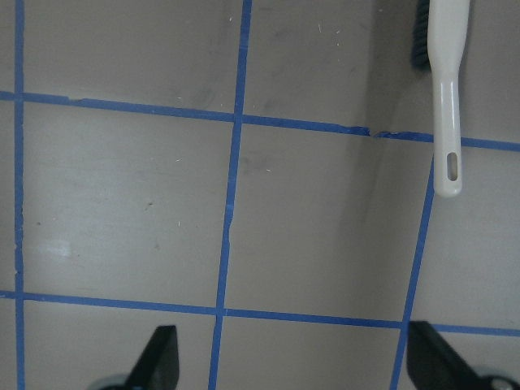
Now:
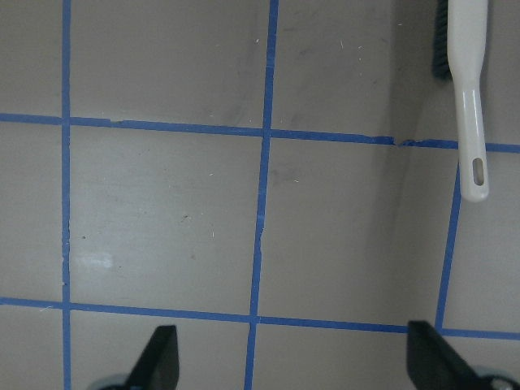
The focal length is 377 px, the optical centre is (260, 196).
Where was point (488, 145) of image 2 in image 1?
[463, 139]
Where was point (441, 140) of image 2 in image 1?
[417, 133]
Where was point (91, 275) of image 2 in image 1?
[47, 264]
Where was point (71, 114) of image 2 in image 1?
[25, 90]
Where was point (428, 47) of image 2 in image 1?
[408, 35]
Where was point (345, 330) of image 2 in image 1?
[313, 323]
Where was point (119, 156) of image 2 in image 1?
[78, 137]
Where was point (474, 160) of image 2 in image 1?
[449, 155]
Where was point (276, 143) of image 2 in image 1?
[248, 129]
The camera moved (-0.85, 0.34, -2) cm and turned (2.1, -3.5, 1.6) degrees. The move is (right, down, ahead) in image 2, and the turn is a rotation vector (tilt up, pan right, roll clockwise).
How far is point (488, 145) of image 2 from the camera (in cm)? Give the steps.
In image 1: (463, 139)
Lens distortion: small
Corrected for the turn = (463, 139) rotated by (-2.1, 3.5, -1.6) degrees = (491, 145)
Parallax in x = 491 - 488 = 3 px, too small to triangulate
Depth by eye ≈ 44.9 cm
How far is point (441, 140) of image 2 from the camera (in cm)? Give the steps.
In image 1: (417, 133)
Lens distortion: small
Corrected for the turn = (417, 133) rotated by (-2.1, 3.5, -1.6) degrees = (442, 141)
Parallax in x = 442 - 441 = 1 px, too small to triangulate
Depth by eye ≈ 44.9 cm
